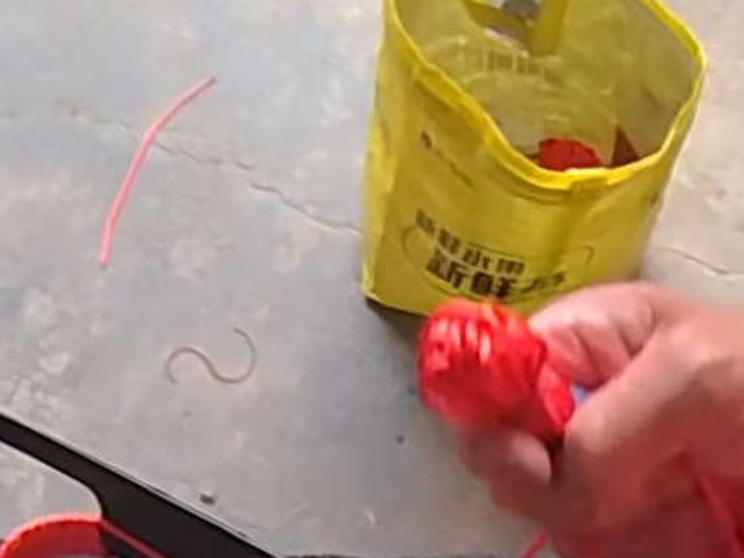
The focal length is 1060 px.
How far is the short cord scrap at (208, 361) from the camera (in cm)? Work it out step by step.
Opposite edges: (167, 379), (257, 349)
Real size ≈ 7.9 cm
Size in pixels = √((257 − 167)² + (379 − 349)²) = 95 px
Distance from the camera = focal length × real size / size in pixels = 1060 × 7.9 / 95 = 88.1 cm
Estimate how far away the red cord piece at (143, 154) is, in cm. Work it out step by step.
Opposite edges: (210, 76), (98, 263)
Real size ≈ 20.8 cm
Size in pixels = √((210 − 98)² + (263 − 76)²) = 218 px
Distance from the camera = focal length × real size / size in pixels = 1060 × 20.8 / 218 = 101.1 cm
